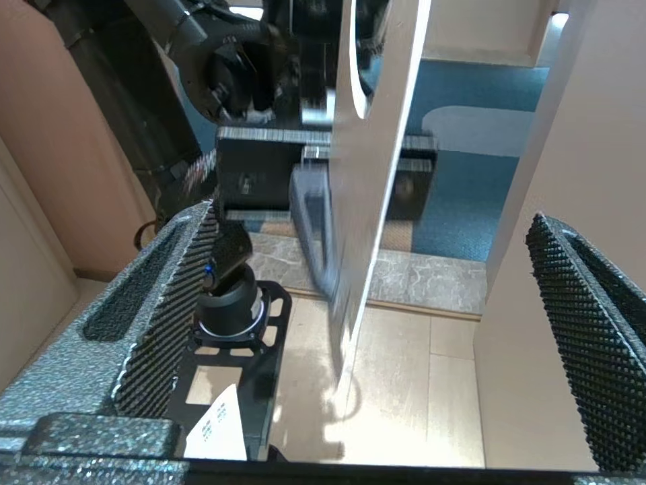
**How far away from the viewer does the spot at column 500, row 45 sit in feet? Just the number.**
4.0

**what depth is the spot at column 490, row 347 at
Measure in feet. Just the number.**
3.4

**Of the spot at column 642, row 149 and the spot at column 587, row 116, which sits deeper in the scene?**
spot at column 587, row 116

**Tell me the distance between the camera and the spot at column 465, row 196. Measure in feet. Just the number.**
4.6

